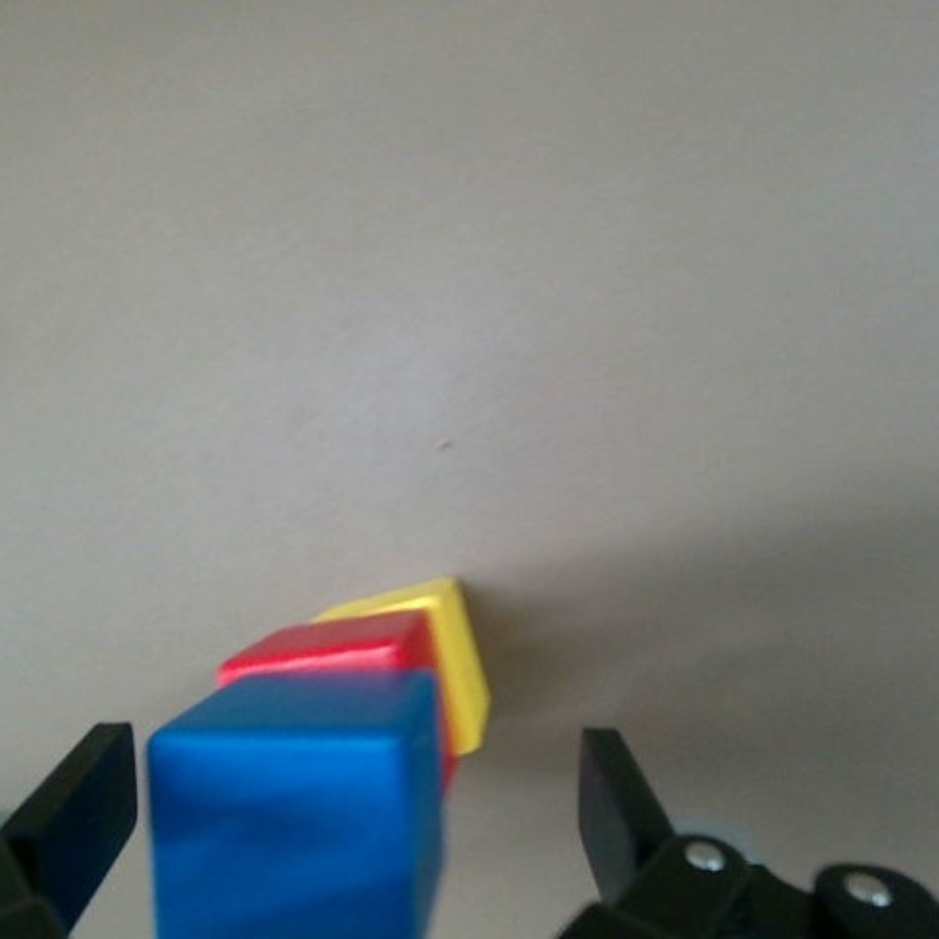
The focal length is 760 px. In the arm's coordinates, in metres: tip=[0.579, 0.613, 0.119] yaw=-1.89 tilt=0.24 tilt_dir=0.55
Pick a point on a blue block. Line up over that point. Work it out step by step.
Blue block: at (296, 783)
Where the gripper would land: (365, 748)
Error right in the picture ≈ -0.008 m
Error up in the picture ≈ 0.001 m
Picture right, in the arm's axes = (cos(yaw), sin(yaw)) = (cos(-1.89), sin(-1.89)) = (-0.314, -0.949)
Picture up, in the arm's axes = (-sin(yaw), cos(yaw)) = (0.949, -0.314)
Move = error right * picture right + error up * picture up = -0.008 * (-0.314, -0.949) + 0.001 * (0.949, -0.314) = (0.003, 0.007) m
Target = tip + move = (0.579, 0.613) + (0.003, 0.007) = (0.582, 0.620) m
Distance to move = sqrt(0.003^2 + 0.007^2) = 0.008 m
Already lined up (within 0.02 m)? 0.008 < 0.02, so yes
